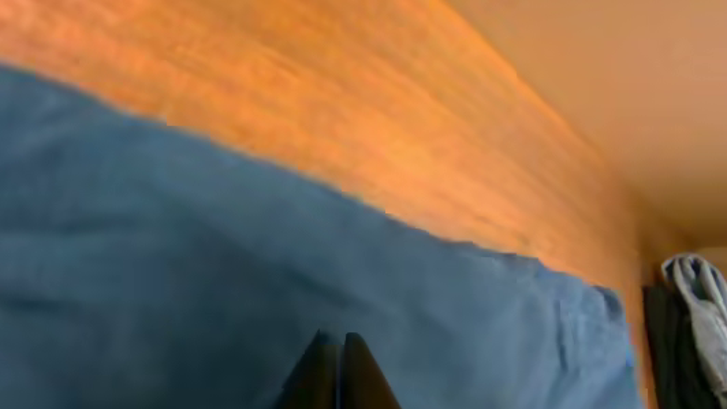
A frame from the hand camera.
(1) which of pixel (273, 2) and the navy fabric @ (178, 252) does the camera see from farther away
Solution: Pixel (273, 2).
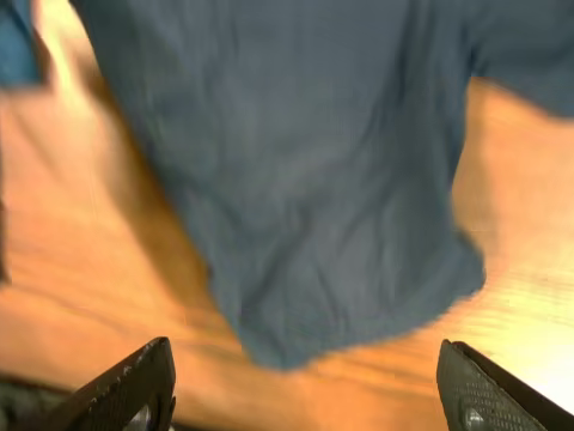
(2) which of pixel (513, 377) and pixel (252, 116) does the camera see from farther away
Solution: Pixel (252, 116).
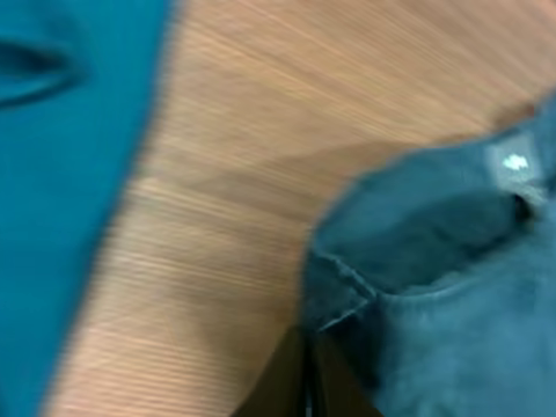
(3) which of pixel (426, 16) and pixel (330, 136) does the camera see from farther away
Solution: Pixel (426, 16).
